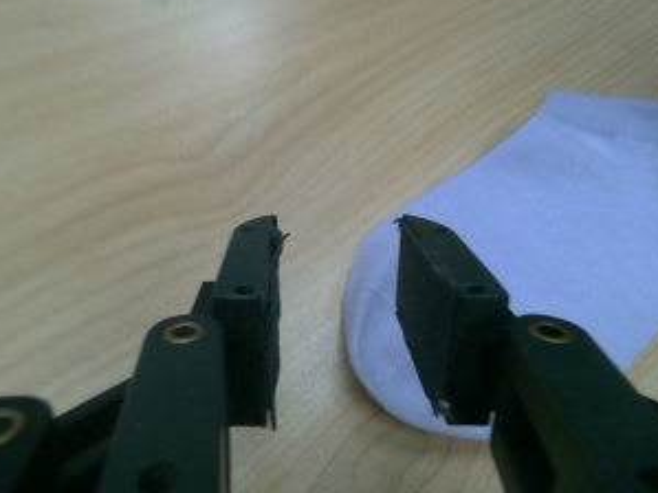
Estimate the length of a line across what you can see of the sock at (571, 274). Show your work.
True span ≈ 8.3 cm
Endpoints: (484, 159), (634, 357)
Apparent span = √((634 − 484)² + (357 − 159)²) = 248 px
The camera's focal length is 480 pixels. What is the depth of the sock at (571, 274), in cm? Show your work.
Depth = focal length × true span ÷ apparent span = 480 × 8.3 ÷ 248 = 16.1 cm
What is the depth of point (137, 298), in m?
0.15
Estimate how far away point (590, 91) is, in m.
0.21
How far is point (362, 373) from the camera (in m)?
0.14
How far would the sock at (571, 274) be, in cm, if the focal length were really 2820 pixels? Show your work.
Depth = focal length × true span ÷ apparent span = 2820 × 8.3 ÷ 248 = 94.4 cm
